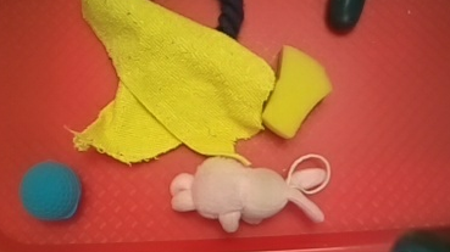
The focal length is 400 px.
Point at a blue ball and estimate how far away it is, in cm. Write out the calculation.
Position in the image: (50, 190)
Edges: (20, 191), (81, 191)
Apparent size = 81 − 20 = 61 px
Real size ≈ 3.9 cm
Distance from the camera = focal length × real size ÷ apparent size = 400 × 3.9 ÷ 61 = 25.6 cm
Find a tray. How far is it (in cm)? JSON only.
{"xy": [422, 132], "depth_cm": 29.2}
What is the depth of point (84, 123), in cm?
29.1
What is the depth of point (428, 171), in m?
0.290
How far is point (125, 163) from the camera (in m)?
0.288
